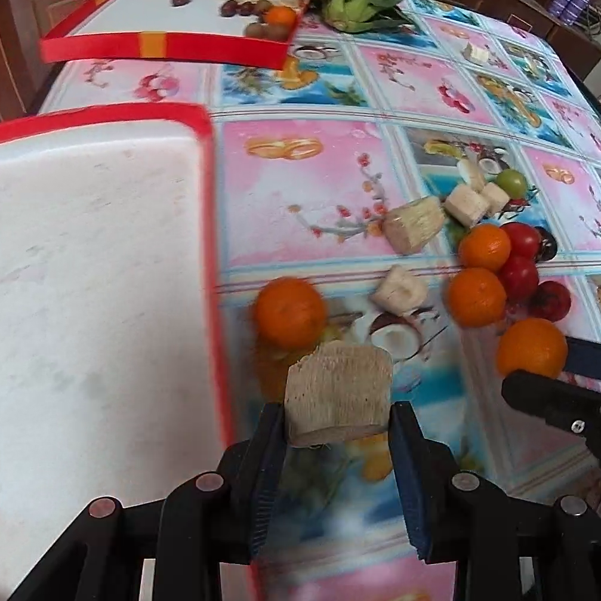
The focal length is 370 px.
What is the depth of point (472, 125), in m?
0.308
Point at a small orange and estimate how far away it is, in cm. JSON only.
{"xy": [532, 344], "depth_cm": 14.0}
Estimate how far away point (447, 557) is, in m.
0.065
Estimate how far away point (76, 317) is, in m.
0.157
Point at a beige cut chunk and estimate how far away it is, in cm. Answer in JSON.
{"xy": [339, 390], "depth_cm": 10.7}
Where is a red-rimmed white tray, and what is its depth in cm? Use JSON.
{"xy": [57, 360], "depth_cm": 14.6}
